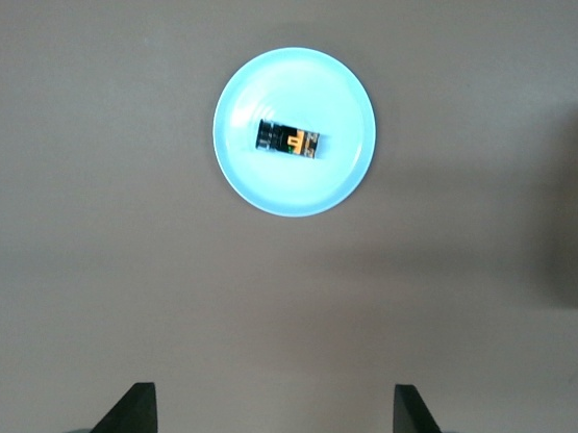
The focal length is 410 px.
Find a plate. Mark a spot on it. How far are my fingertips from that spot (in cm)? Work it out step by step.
Where the fingertips would meet: pixel (274, 406), depth ≈ 16.4 cm
Plate: pixel (276, 189), depth ≈ 49.0 cm
Forward = object depth − fingertip depth = 49.0 − 16.4 = 32.6 cm
Right of the fingertips ≈ -1.8 cm
Down from the fingertips ≈ -14.0 cm
Straight-line distance = √(forward² + right² + down²) = √(32.6² + (-1.8)² + (-14.0)²) = 35.5 cm
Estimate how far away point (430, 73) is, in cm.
45.4
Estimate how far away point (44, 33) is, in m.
0.454
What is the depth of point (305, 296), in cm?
53.2
